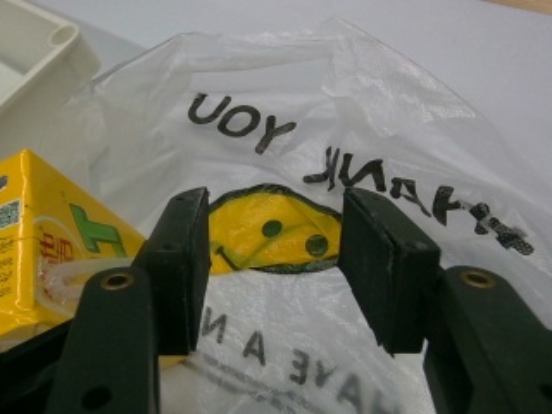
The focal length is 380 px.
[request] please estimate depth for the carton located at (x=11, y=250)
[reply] 10.5cm
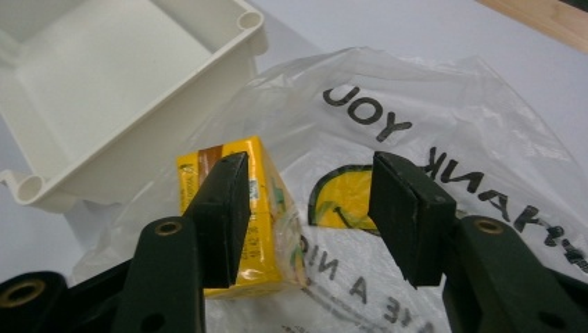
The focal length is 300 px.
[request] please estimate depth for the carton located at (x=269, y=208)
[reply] 12.5cm
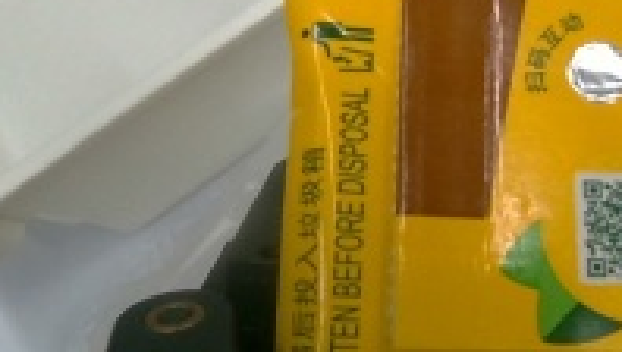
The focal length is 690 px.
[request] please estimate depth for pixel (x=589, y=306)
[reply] 6.6cm
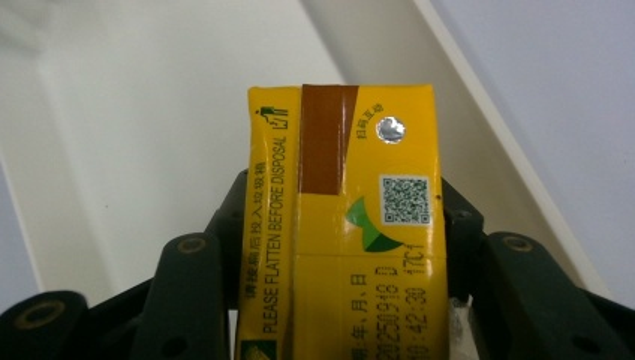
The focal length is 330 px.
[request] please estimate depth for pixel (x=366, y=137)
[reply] 7.4cm
